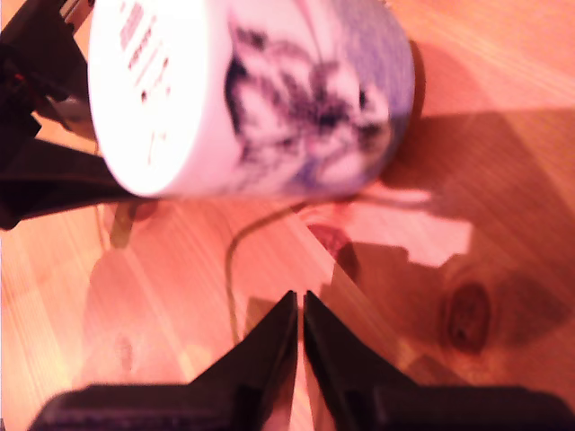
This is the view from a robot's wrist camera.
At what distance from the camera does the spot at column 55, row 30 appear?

~172 millimeters

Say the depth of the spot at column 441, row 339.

~141 millimeters

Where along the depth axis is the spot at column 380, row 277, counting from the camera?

~158 millimeters

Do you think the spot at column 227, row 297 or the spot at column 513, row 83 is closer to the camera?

the spot at column 513, row 83

